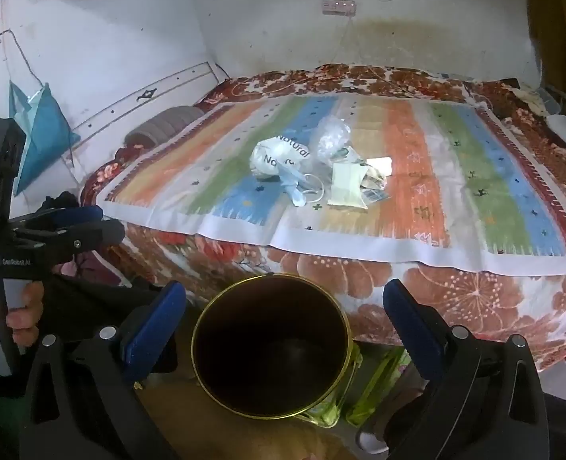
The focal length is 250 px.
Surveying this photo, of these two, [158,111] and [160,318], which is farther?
[158,111]

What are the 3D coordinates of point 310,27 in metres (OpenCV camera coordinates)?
(0.154, -1.136, 1.024)

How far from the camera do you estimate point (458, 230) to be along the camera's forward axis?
0.33 metres

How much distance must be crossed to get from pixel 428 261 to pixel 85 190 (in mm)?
1059

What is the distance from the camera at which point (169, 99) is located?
1.17 m

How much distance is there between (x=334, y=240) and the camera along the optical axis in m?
0.37

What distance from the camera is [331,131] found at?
48.6 centimetres

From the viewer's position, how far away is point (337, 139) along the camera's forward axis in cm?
48.0

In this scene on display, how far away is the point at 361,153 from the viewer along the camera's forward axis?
54.8 cm

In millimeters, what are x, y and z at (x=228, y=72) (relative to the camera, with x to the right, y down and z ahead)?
(-390, -1100, 1436)

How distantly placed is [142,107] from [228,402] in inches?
53.59

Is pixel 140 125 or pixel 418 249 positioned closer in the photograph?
pixel 418 249

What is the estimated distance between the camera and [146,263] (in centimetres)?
72.9

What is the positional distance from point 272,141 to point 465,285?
460 millimetres

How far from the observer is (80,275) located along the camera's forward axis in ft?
2.21

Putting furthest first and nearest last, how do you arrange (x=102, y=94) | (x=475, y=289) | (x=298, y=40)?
(x=298, y=40) → (x=102, y=94) → (x=475, y=289)

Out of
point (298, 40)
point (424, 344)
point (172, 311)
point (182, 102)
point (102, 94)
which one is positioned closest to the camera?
point (424, 344)

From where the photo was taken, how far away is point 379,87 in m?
0.95

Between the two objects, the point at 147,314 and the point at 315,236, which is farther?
the point at 315,236

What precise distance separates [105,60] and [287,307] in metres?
1.41

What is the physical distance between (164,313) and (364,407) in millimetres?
652

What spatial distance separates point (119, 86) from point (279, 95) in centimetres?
86.7

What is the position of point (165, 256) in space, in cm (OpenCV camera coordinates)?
(-30.1, 7.2, 57.6)
